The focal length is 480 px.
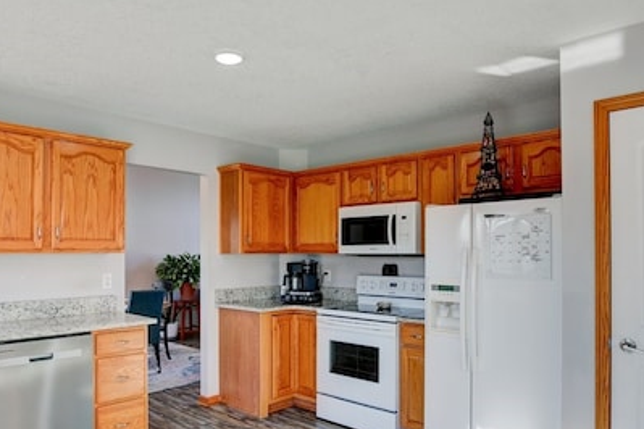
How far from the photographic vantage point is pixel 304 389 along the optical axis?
14.1ft

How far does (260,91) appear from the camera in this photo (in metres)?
3.44

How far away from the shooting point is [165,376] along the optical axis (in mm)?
5387

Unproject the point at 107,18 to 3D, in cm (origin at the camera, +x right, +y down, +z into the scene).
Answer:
(-103, -93, 236)

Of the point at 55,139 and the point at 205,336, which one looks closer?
the point at 55,139

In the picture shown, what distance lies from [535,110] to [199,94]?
2.46 m

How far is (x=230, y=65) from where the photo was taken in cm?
297

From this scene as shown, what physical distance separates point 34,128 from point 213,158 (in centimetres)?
173

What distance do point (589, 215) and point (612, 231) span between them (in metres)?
0.13

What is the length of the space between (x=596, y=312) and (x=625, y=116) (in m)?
0.99

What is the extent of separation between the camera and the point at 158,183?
26.6 ft

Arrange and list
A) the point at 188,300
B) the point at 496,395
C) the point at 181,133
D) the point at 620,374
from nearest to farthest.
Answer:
the point at 620,374 < the point at 496,395 < the point at 181,133 < the point at 188,300

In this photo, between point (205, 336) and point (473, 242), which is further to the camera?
point (205, 336)

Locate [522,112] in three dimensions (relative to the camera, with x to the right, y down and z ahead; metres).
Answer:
(1.49, -0.75, 3.84)

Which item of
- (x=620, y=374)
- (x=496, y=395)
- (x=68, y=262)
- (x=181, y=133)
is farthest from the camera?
(x=181, y=133)

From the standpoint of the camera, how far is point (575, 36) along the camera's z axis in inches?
107

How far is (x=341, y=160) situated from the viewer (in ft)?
16.5

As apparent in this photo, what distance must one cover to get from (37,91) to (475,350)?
3.43m

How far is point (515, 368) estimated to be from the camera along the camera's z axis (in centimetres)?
292

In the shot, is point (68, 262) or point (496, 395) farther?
point (68, 262)

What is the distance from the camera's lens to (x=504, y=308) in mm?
2992

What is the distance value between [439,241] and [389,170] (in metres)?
1.03

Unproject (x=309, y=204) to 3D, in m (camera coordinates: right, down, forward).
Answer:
(-0.14, -0.09, 4.82)
